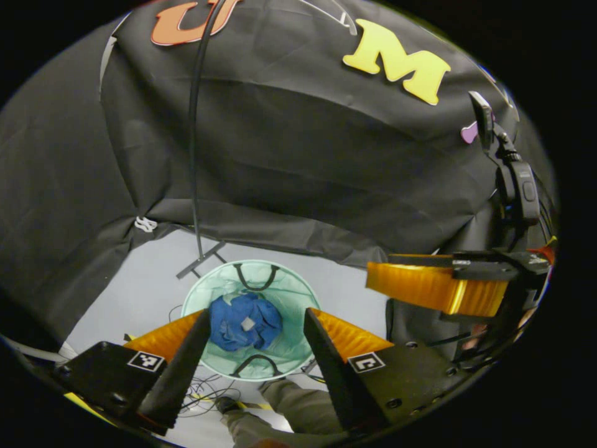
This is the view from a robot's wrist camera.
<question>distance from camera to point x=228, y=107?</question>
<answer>approx. 45.5 centimeters</answer>
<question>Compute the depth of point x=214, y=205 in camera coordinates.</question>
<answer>approx. 86.0 centimeters</answer>
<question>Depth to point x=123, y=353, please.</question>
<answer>approx. 4.8 centimeters</answer>
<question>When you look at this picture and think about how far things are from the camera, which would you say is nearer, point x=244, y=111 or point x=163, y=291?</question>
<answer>point x=244, y=111</answer>
